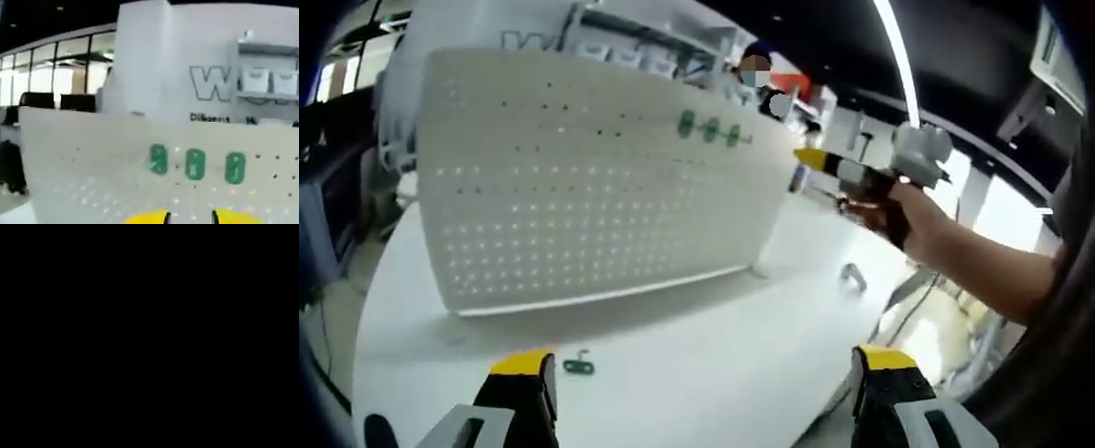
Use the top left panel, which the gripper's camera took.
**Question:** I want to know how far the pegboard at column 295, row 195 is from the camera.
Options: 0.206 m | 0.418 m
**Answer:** 0.206 m

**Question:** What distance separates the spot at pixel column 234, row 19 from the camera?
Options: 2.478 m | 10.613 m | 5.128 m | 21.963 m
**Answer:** 2.478 m

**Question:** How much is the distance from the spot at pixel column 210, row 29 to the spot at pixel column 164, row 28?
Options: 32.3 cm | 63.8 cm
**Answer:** 63.8 cm

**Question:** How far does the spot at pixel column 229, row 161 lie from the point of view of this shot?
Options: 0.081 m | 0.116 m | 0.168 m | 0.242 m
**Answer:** 0.242 m

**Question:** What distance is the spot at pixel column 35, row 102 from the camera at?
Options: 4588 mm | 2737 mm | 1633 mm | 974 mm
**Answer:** 2737 mm

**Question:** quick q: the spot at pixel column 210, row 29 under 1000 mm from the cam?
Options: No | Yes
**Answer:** No

